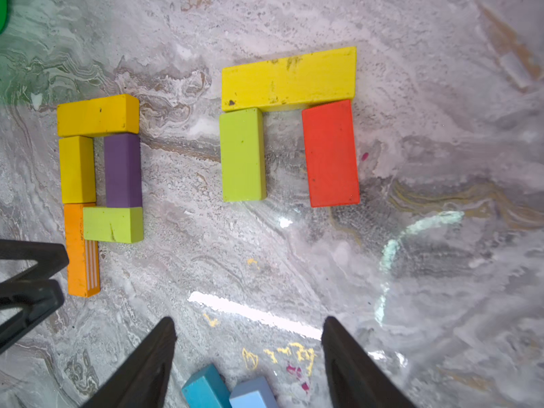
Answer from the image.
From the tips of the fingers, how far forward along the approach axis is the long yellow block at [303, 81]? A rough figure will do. Estimated 0.10 metres.
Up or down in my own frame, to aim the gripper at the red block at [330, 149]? Move the gripper up.
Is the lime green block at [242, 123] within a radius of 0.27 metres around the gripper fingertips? Yes
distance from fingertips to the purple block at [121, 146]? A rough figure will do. My estimate: 0.18 metres.
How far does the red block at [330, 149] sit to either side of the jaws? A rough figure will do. Best guess: 0.05 metres to the right.
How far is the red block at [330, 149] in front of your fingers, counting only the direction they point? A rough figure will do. It's 0.08 metres.
